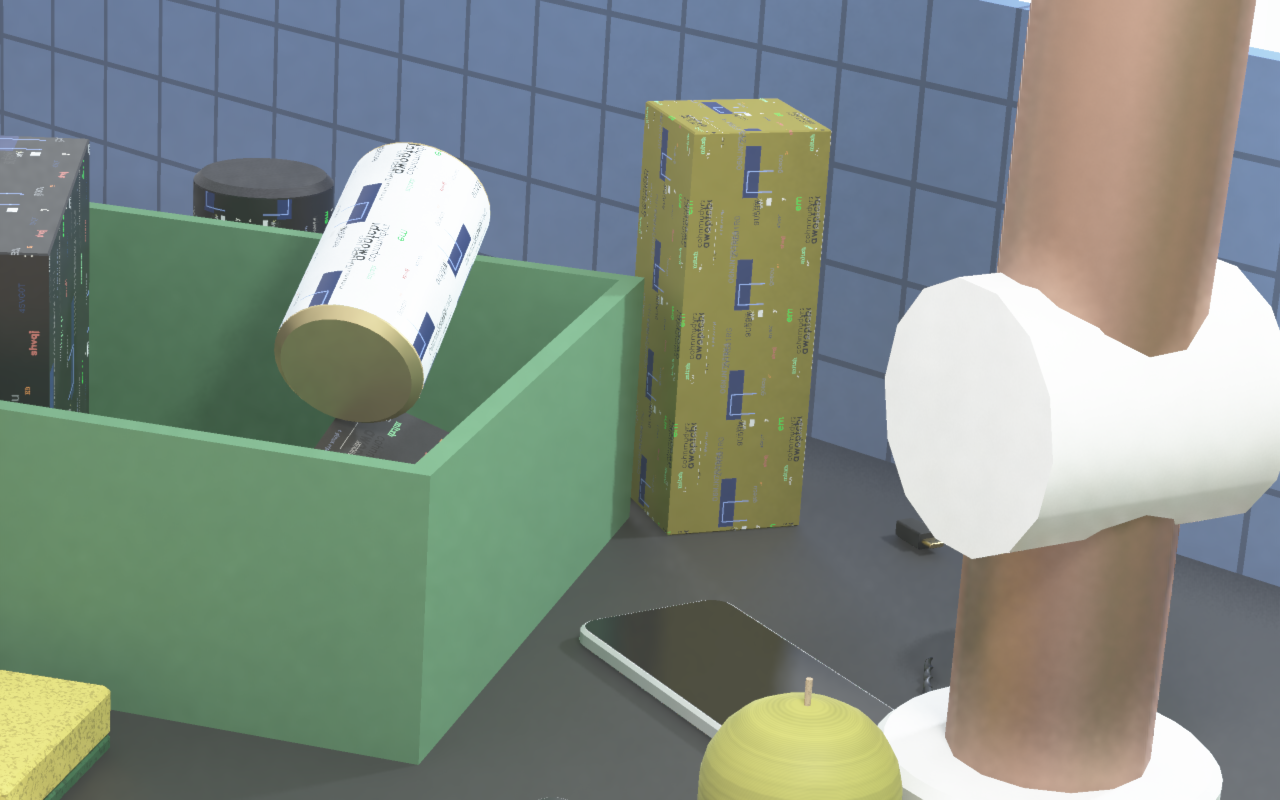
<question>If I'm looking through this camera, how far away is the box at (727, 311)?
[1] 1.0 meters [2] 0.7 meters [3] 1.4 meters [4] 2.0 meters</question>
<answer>3</answer>
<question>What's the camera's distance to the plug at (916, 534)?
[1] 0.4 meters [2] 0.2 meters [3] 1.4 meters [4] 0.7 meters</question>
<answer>3</answer>
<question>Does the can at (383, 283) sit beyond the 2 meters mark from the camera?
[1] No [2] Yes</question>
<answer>1</answer>
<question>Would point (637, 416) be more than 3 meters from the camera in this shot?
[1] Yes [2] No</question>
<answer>2</answer>
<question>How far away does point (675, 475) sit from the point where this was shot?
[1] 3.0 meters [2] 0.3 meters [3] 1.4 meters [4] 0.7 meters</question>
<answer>3</answer>
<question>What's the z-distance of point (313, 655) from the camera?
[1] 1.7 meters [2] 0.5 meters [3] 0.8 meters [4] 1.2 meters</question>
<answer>4</answer>
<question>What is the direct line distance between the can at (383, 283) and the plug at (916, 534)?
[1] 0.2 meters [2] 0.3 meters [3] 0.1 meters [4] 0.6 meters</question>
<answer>2</answer>
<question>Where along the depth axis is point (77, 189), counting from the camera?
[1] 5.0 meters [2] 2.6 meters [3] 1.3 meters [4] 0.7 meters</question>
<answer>3</answer>
